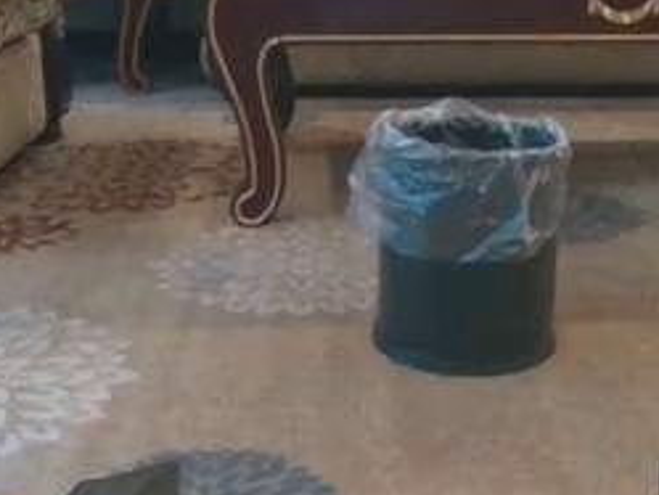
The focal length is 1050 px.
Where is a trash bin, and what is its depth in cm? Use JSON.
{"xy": [456, 186], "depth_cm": 115.0}
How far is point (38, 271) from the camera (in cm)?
156.3
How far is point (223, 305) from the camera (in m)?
1.437
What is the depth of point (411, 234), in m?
1.191
